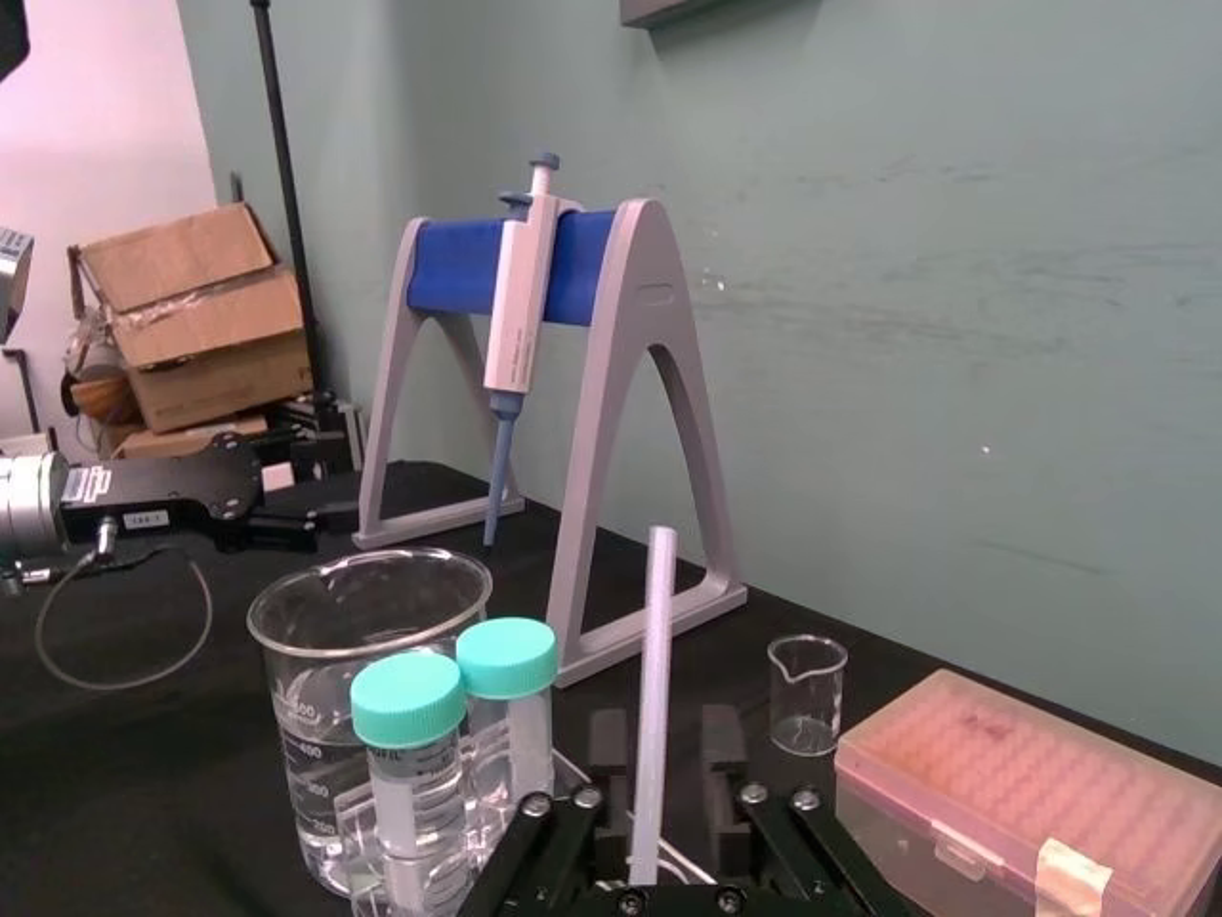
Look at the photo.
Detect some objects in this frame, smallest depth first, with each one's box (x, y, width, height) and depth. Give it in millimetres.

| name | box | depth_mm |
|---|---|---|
| pink pipette tip box | [836, 671, 386, 246] | 279 |
| small glass beaker | [248, 548, 245, 346] | 324 |
| small glass beaker | [768, 634, 80, 123] | 393 |
| pipette stand | [355, 199, 392, 487] | 410 |
| white pipette | [483, 153, 96, 393] | 448 |
| cardboard box | [69, 204, 244, 228] | 1652 |
| cardboard box | [115, 415, 152, 43] | 1652 |

